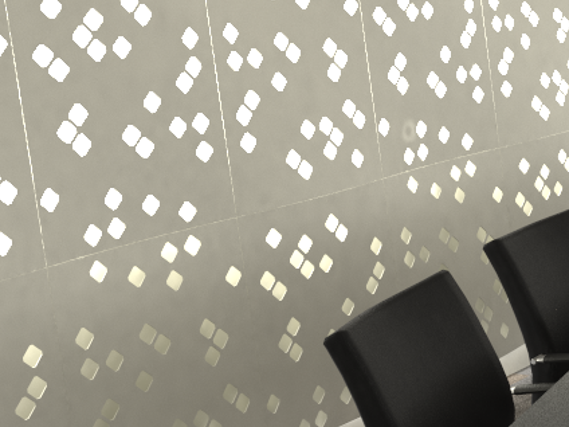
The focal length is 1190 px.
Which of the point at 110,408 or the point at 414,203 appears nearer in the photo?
the point at 110,408

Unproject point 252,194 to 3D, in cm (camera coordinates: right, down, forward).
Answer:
(-8, -5, 309)

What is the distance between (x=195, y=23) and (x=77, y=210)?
23.1 inches

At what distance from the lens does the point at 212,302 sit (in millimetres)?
3007

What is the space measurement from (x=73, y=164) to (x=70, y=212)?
111 mm

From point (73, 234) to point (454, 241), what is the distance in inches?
59.5

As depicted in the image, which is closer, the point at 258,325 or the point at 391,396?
the point at 391,396

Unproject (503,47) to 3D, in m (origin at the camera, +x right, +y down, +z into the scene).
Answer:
(0.71, -0.54, 3.92)

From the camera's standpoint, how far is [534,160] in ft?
13.2

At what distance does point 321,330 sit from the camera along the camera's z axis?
10.8ft

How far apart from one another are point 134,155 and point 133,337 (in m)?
0.43

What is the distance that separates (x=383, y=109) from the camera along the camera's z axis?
349 cm

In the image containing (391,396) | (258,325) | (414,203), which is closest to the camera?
(391,396)

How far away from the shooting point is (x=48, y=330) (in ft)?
8.68

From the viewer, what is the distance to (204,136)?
9.81 feet

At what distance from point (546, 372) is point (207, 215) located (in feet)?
3.52

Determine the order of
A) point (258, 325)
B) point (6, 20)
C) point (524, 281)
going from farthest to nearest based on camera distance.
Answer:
point (258, 325), point (6, 20), point (524, 281)

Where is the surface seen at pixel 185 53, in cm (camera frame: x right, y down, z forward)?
(-25, -40, 294)

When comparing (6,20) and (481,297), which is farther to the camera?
(481,297)

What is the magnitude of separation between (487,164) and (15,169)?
1786mm

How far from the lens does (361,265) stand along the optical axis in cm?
340

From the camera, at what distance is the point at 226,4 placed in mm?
3049

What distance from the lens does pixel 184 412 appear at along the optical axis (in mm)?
2921
